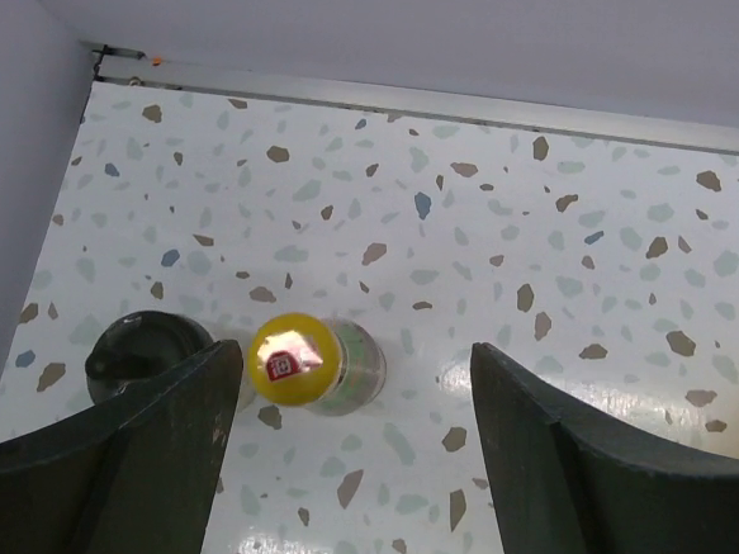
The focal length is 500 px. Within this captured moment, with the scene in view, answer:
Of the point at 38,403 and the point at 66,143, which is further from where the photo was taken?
the point at 66,143

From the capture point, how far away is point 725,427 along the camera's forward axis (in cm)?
32.9

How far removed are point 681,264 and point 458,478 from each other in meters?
0.224

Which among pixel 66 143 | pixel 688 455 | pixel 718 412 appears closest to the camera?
pixel 688 455

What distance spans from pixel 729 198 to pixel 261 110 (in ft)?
1.218

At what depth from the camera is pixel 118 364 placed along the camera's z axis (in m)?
0.251

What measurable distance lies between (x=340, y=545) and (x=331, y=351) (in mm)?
223

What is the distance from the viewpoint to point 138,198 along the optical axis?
1.312 ft

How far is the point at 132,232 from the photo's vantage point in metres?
0.394

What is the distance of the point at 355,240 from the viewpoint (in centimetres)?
37.7

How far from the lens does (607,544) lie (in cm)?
6.3

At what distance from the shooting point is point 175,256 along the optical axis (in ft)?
1.270

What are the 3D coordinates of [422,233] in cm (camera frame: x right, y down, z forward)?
(4.0, -3.3, 37.4)

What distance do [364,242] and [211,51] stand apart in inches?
8.41

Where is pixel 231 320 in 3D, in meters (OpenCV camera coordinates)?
(-0.103, 0.032, 0.373)

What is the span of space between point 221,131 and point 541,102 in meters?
0.265

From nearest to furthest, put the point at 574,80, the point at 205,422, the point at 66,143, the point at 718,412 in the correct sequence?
the point at 205,422 < the point at 718,412 < the point at 574,80 < the point at 66,143

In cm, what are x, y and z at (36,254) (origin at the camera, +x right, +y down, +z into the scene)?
(-27.1, -1.9, 40.5)

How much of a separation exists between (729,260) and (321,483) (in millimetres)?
335

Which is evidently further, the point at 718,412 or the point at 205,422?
the point at 718,412

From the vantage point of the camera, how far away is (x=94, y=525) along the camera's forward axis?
0.072 meters

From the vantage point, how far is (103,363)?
255 mm

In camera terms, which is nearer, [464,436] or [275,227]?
[464,436]
